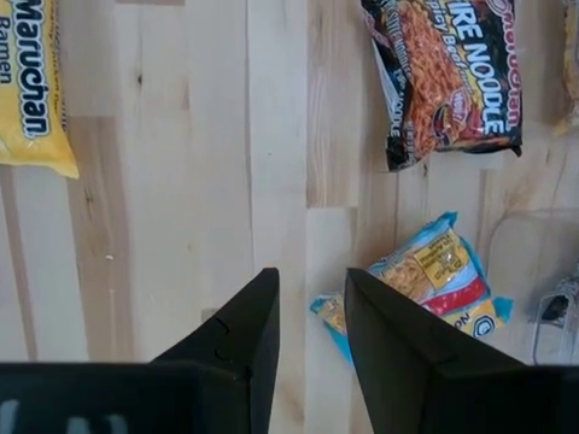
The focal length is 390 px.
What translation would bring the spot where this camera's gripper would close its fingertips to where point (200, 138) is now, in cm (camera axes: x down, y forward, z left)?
(-7.8, 18.0, 7.3)

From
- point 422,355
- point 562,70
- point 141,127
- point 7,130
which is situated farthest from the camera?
point 562,70

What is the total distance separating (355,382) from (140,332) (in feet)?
0.644

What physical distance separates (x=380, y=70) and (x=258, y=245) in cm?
16.5

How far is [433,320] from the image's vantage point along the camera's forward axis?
0.074 meters

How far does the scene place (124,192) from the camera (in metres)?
0.285

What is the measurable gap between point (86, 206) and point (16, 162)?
2.12 inches

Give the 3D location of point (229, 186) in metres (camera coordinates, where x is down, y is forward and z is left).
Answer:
(-0.024, 0.300, 0.046)

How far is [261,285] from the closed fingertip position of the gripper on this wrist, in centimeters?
2.3

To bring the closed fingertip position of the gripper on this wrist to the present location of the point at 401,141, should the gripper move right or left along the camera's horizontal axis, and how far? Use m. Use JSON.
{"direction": "right", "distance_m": 0.072}

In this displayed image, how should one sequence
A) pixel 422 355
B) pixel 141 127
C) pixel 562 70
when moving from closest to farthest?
pixel 422 355
pixel 141 127
pixel 562 70

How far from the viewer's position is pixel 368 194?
32.5 cm

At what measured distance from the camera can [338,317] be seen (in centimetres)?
30.3

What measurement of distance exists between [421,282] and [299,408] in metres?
0.164

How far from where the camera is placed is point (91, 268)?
11.47 inches

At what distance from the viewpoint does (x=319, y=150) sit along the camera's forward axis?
1.015ft

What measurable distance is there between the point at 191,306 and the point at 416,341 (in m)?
0.272

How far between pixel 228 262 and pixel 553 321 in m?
0.314

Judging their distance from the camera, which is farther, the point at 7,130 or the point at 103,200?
the point at 103,200

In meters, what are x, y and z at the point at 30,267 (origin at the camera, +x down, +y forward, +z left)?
(0.037, 0.282, 0.193)

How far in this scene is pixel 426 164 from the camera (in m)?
0.331

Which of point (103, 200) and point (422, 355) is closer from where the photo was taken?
point (422, 355)

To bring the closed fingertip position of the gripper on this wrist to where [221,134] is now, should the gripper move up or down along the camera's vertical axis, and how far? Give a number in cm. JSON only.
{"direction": "up", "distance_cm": 8.1}

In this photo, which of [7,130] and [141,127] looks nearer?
[7,130]

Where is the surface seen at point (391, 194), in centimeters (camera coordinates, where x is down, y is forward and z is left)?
(-1.9, 33.0, -8.5)

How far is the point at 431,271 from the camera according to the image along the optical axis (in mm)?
294

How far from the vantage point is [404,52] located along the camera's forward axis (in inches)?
10.45
